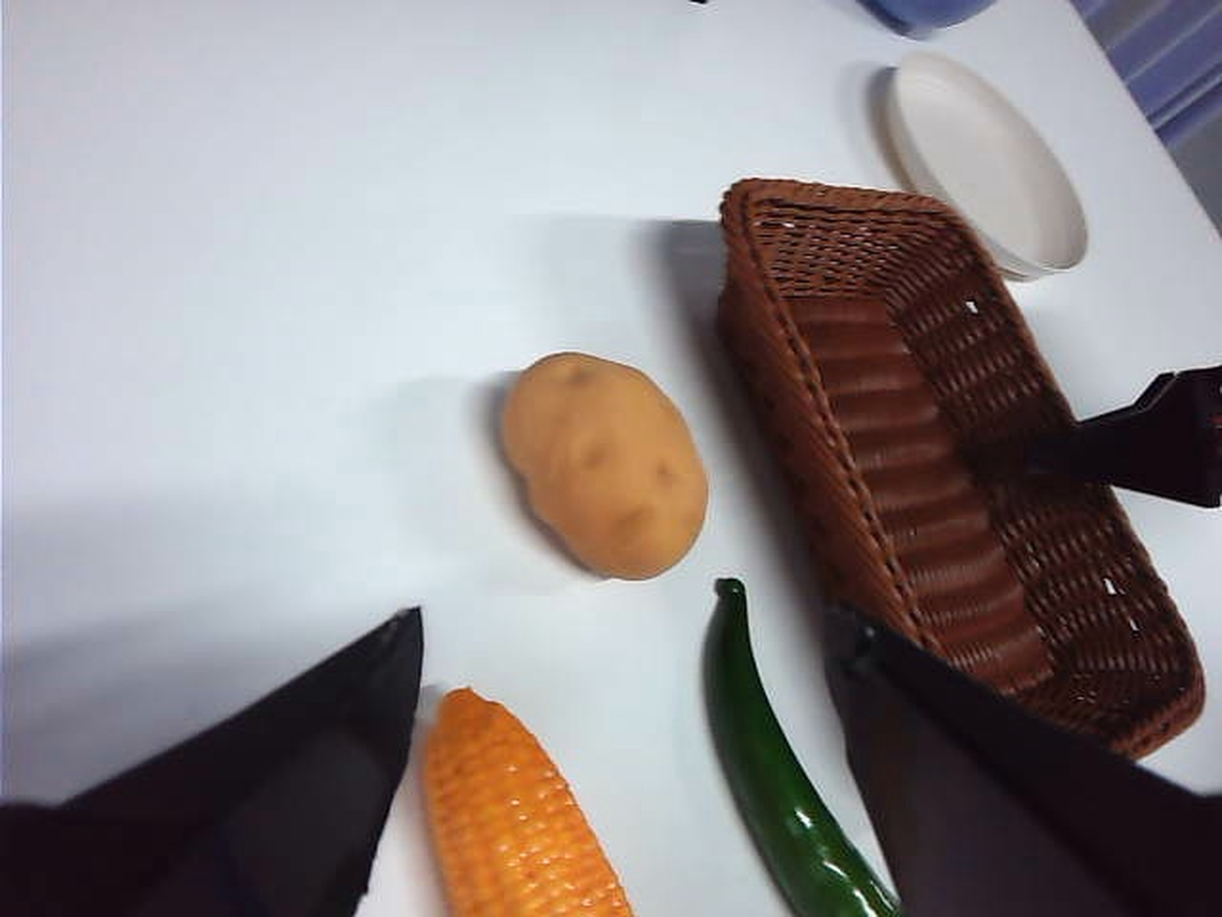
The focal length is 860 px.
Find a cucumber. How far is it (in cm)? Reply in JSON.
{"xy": [774, 767], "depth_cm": 31.8}
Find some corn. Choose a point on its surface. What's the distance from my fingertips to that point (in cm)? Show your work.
Where the fingertips would meet: pixel (624, 635), depth ~ 13.3 cm
Corn: pixel (516, 814), depth ~ 24.8 cm
Ahead = object depth - fingertip depth = 24.8 - 13.3 = 11.5 cm
Right of the fingertips ~ -3.1 cm
Down from the fingertips ~ 7.4 cm
Distance = sqrt(ahead**2 + right**2 + down**2) = sqrt(11.5**2 + (-3.1)**2 + 7.4**2) = 14.0 cm
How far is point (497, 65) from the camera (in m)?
0.456
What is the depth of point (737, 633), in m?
0.349
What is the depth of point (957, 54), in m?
0.775
